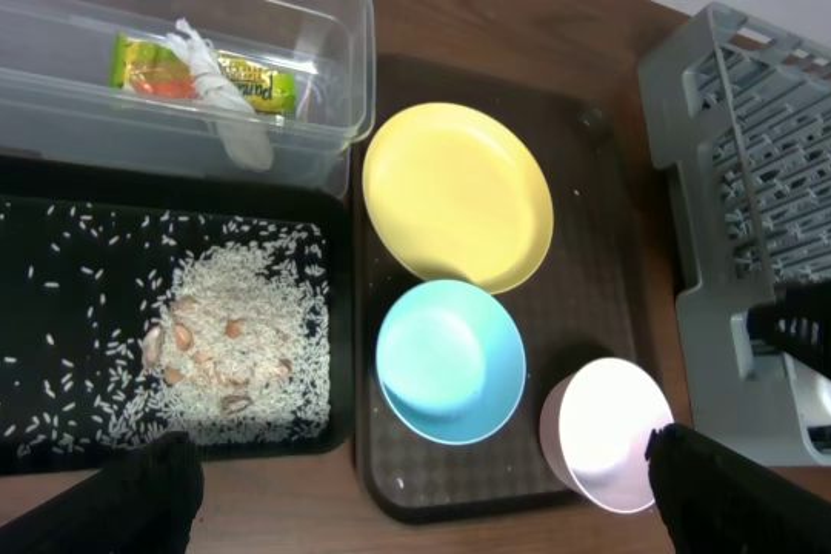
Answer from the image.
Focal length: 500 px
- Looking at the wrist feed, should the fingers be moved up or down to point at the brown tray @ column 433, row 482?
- Down.
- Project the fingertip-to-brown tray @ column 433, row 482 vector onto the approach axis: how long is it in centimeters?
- 20.1 centimeters.
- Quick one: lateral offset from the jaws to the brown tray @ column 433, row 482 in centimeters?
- Probably 0.9 centimeters right.
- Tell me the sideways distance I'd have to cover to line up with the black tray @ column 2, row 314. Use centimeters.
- My estimate is 26.0 centimeters left.
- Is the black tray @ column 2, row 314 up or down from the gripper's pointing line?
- It's down.
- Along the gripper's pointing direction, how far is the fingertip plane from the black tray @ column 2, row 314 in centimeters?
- 19.5 centimeters.
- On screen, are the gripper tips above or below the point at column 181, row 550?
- In the image, the gripper tips are above the point at column 181, row 550.
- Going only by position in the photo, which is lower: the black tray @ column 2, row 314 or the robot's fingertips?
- In the photo, the robot's fingertips appear lower than the black tray @ column 2, row 314.
